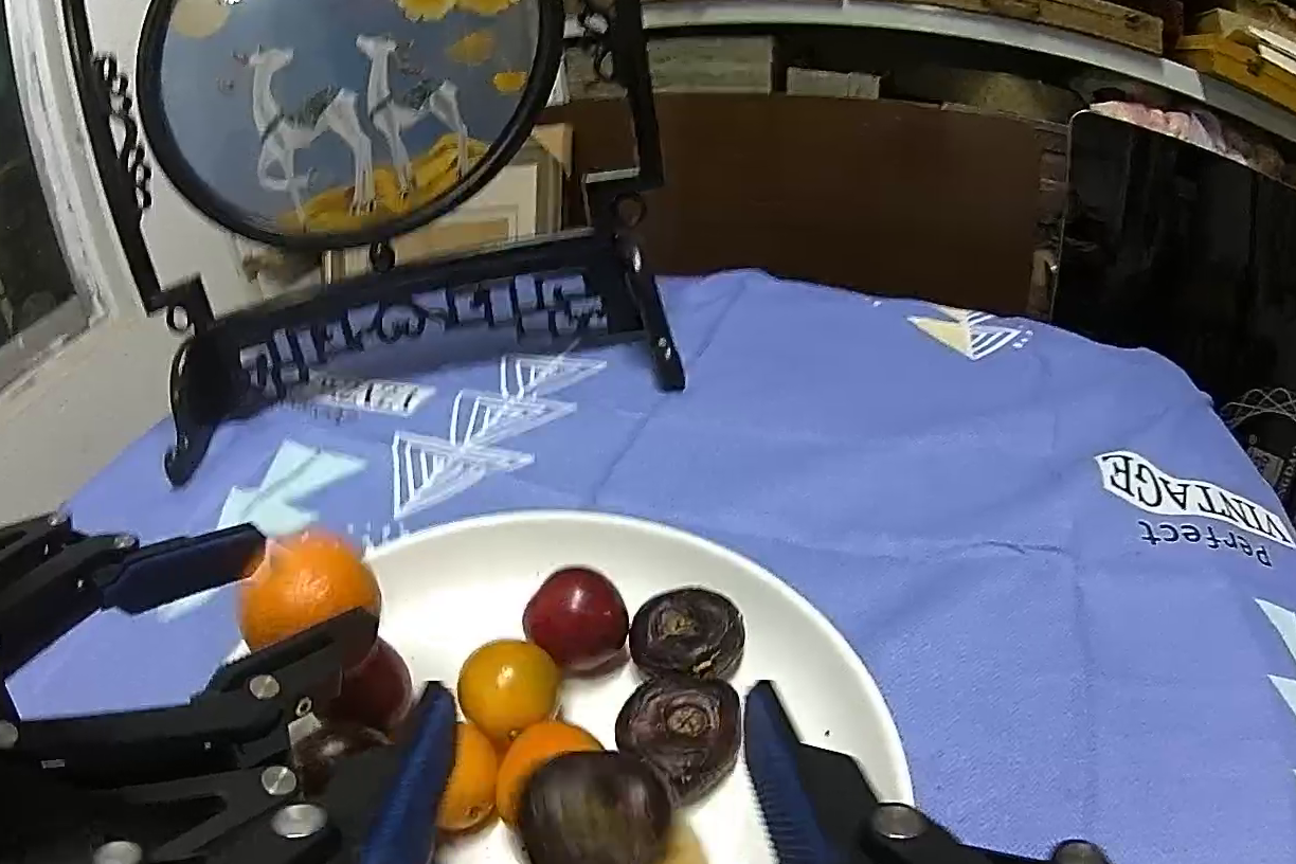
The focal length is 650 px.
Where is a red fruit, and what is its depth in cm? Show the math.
Location: (577, 614)
Endpoints: (541, 585), (619, 653)
Size in the image = √((619 − 541)² + (653 − 585)²) = 103 px
Actual size ≈ 3.7 cm
Depth = focal length × actual size ÷ size in the image = 650 × 3.7 ÷ 103 = 23.3 cm
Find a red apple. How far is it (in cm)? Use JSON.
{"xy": [377, 700], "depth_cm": 21.4}
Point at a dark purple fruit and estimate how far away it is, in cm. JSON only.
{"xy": [678, 724], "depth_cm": 20.3}
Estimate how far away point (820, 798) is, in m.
0.081
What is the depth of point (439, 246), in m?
1.238
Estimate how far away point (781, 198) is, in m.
0.968
